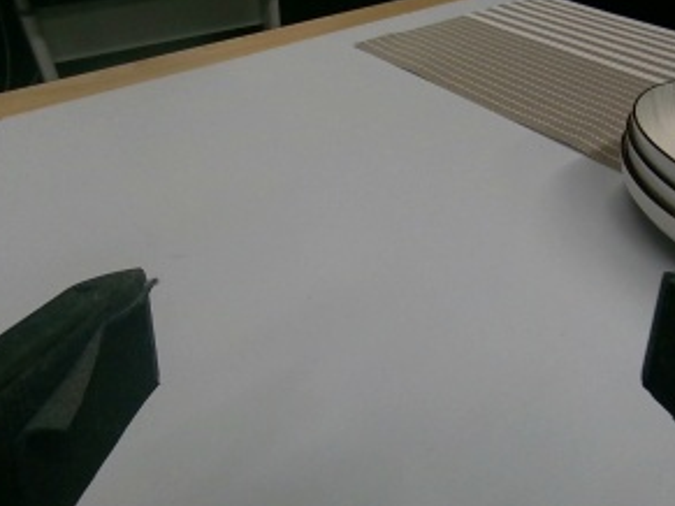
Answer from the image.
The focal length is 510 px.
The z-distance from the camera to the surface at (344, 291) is 9.3 inches.
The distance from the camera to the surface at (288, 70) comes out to 16.8 inches.
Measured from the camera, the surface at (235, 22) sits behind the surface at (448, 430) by 61.2 inches.
